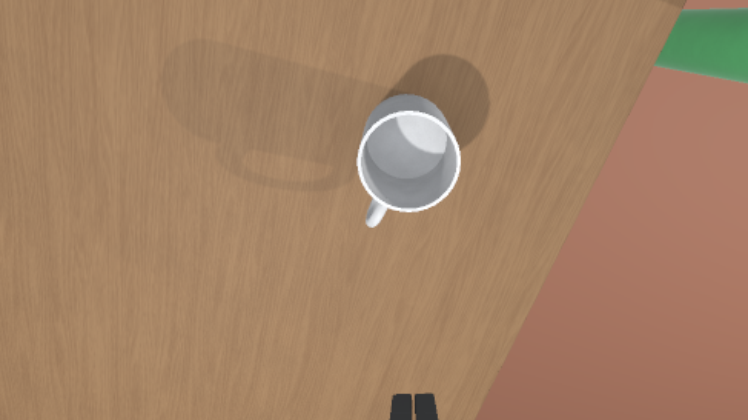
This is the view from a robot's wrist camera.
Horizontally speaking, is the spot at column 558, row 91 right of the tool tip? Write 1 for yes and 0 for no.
1
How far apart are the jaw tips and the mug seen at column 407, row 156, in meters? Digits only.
0.34
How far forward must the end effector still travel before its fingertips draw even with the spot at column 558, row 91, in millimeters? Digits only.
346
